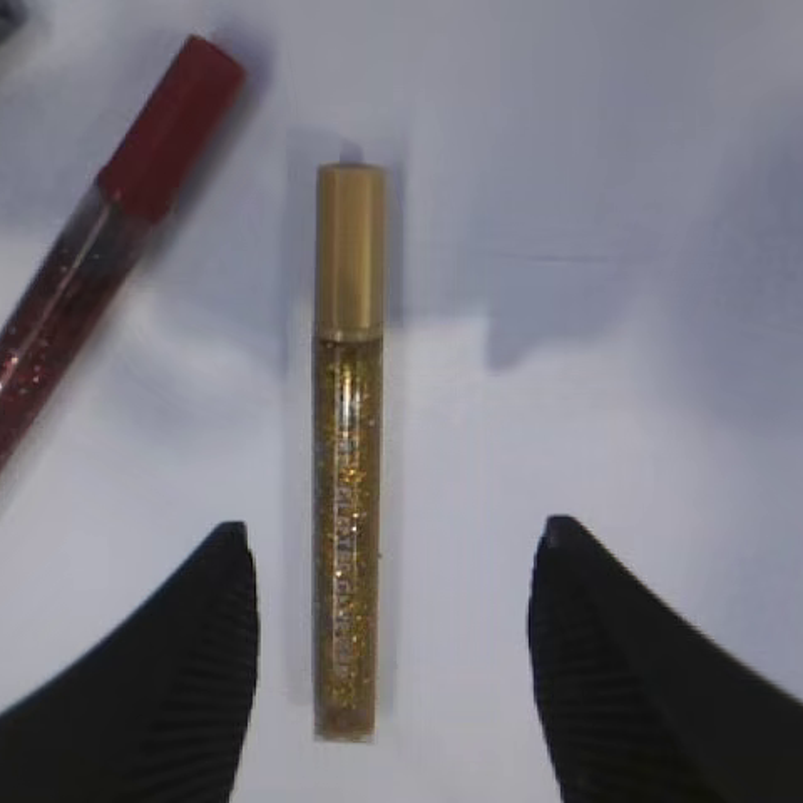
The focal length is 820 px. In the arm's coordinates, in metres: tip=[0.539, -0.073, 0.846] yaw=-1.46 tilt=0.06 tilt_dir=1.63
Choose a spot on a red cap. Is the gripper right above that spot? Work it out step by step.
Red cap: pixel (194, 96)
Where the gripper would land: (400, 383)
Error right in the picture ≈ -0.037 m
Error up in the picture ≈ 0.057 m
Picture right, in the arm's axes = (cos(yaw), sin(yaw)) = (cos(-1.46), sin(-1.46)) = (0.111, -0.994)
Picture up, in the arm's axes = (-sin(yaw), cos(yaw)) = (0.994, 0.111)
Move = error right × picture right + error up × picture up = -0.037 × (0.111, -0.994) + 0.057 × (0.994, 0.111) = (0.053, 0.043) m
Target = tip + move = (0.539, -0.073) + (0.053, 0.043) = (0.592, -0.030) m
Length of the move = √(0.053² + 0.043²) = 0.068 m
Lined up (within 0.02 m)? 0.068 ≥ 0.02, so no
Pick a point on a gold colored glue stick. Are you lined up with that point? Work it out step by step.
Gold colored glue stick: pixel (350, 276)
Where the gripper would land: (400, 383)
Error right in the picture ≈ -0.009 m
Error up in the picture ≈ 0.026 m
Picture right, in the arm's axes = (cos(yaw), sin(yaw)) = (cos(-1.46), sin(-1.46)) = (0.111, -0.994)
Picture up, in the arm's axes = (-sin(yaw), cos(yaw)) = (0.994, 0.111)
Move = error right × picture right + error up × picture up = -0.009 × (0.111, -0.994) + 0.026 × (0.994, 0.111) = (0.025, 0.012) m
Target = tip + move = (0.539, -0.073) + (0.025, 0.012) = (0.564, -0.061) m
Length of the move = √(0.025² + 0.012²) = 0.028 m
Lined up (within 0.02 m)? 0.028 ≥ 0.02, so no
